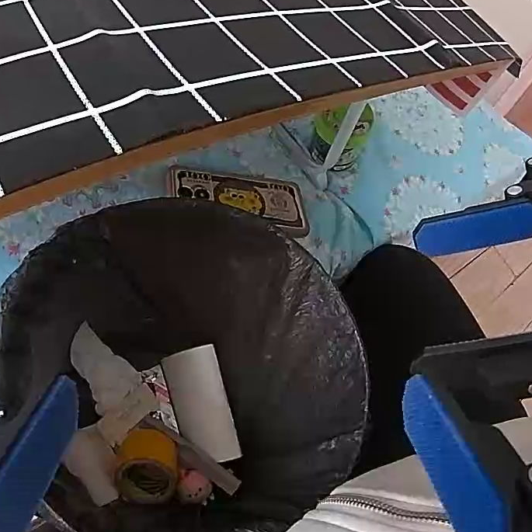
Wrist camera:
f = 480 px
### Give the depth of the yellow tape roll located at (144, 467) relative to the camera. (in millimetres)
About 332 mm

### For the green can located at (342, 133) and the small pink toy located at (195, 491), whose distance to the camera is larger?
The green can

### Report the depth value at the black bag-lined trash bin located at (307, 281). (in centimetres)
About 31.9 cm

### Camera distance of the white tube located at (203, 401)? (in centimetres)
About 37.9 cm

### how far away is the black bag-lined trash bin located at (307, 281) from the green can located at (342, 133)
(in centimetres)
About 25.9 cm

